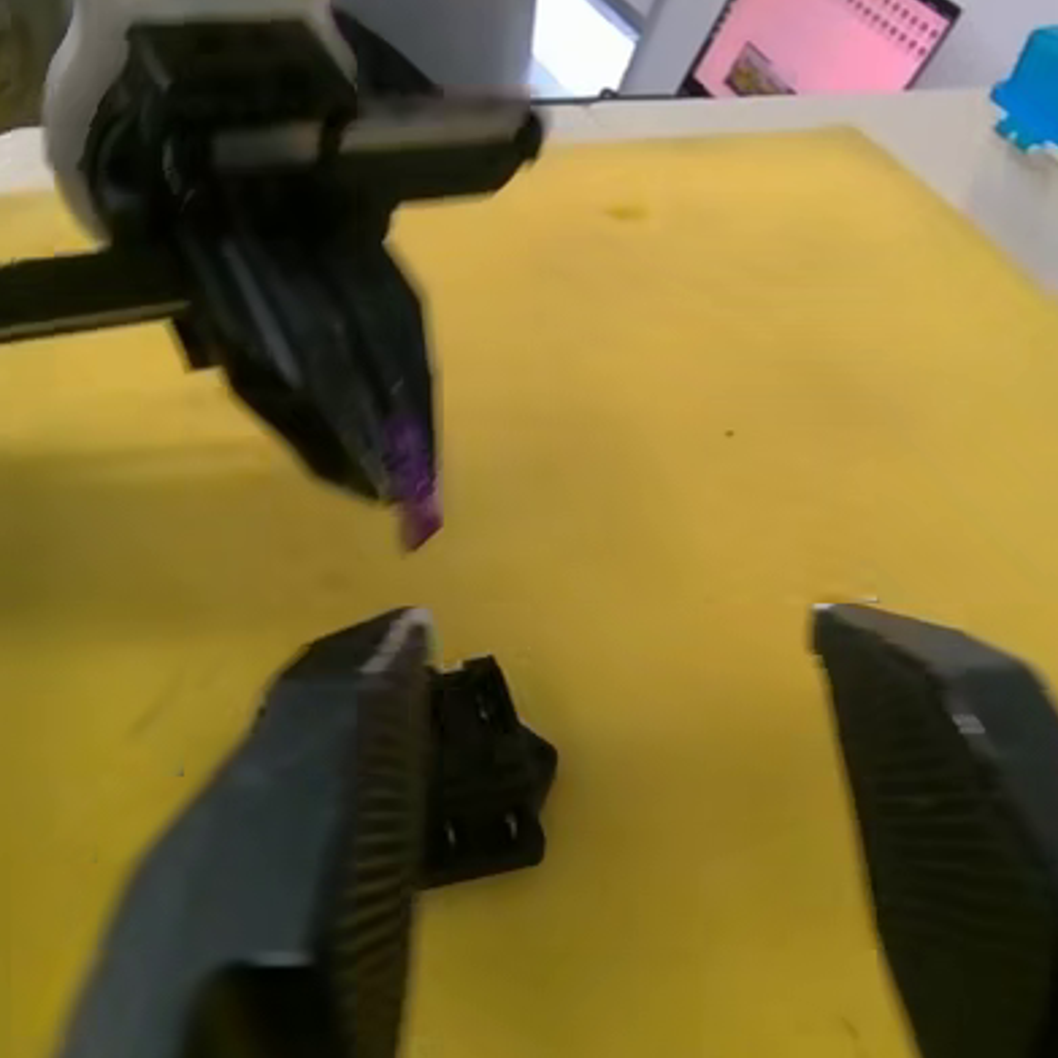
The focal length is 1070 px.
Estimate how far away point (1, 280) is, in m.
0.181
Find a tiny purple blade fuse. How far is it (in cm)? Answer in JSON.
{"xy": [412, 480], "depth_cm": 15.7}
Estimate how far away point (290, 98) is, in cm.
18.3
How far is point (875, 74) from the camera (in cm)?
101.0
